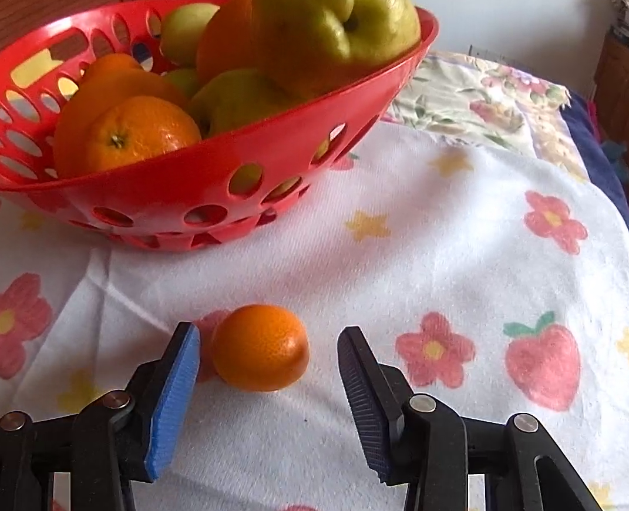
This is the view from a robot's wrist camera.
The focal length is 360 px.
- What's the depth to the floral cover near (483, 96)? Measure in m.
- I'd estimate 0.873 m.
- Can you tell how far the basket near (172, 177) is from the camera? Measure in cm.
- Roughly 8.1 cm from the viewpoint.
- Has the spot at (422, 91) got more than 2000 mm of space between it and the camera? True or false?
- false
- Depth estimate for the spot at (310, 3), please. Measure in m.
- It's 0.082 m away.
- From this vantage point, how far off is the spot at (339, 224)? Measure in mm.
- Its depth is about 188 mm.
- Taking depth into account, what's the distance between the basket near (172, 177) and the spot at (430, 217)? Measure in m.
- Best guess: 0.149 m.
